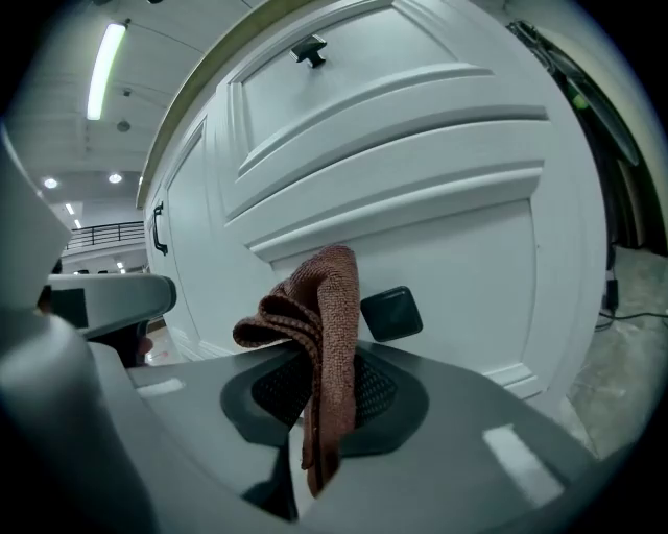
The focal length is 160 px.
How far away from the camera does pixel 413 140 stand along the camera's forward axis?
2.73 inches

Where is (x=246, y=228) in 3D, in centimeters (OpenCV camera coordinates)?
(-7.7, -2.8, 12.8)

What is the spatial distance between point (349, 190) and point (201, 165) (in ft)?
0.737

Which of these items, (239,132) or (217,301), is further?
(217,301)

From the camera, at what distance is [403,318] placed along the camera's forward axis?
0.080 m

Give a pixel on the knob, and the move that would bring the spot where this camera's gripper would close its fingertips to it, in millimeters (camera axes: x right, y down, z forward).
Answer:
(391, 313), offset (40, -24, -25)

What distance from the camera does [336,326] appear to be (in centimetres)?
7.4

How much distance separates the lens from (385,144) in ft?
0.249

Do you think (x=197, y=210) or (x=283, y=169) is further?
(x=197, y=210)

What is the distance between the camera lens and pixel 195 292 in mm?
217

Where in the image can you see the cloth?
(318, 334)

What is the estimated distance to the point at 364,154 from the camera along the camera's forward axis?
8.1 cm

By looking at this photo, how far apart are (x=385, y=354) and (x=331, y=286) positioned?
0.154ft

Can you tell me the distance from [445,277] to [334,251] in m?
0.069

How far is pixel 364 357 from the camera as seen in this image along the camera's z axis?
0.073m

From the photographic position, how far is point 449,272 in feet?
0.265

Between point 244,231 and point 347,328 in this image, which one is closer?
point 347,328

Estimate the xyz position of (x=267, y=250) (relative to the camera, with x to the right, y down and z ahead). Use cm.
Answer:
(-5.3, -0.8, 12.2)

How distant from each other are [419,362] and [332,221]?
9.1 cm
